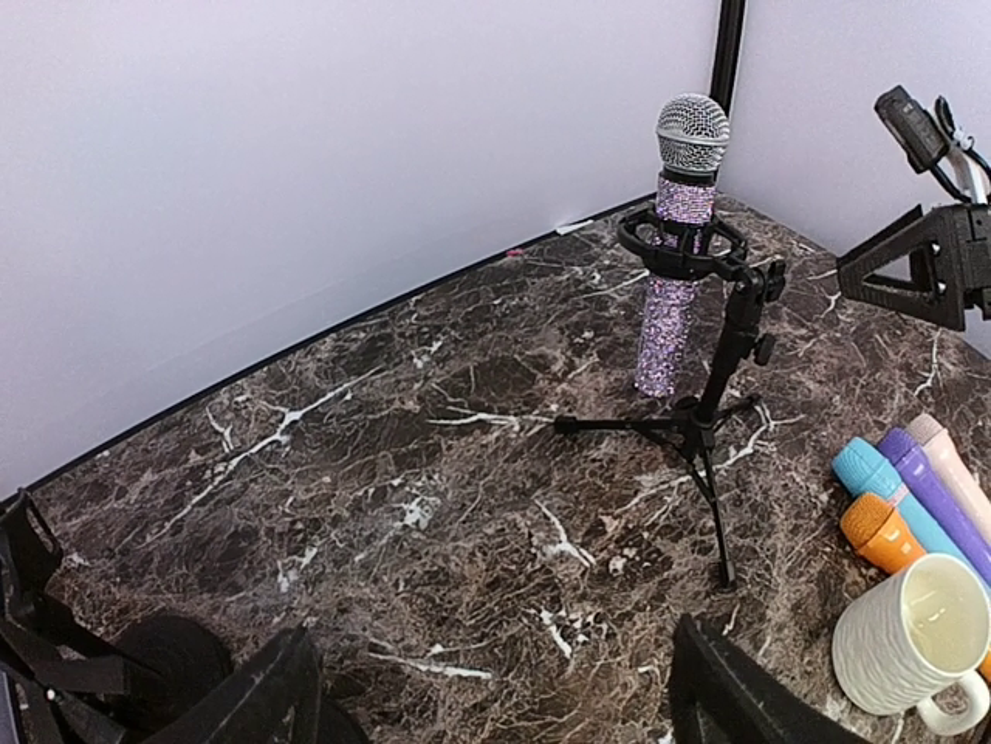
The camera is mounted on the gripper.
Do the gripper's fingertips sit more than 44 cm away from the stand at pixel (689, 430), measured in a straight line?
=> No.
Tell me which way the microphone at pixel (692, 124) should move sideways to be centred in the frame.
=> left
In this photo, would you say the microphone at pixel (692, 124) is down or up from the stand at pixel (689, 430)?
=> up
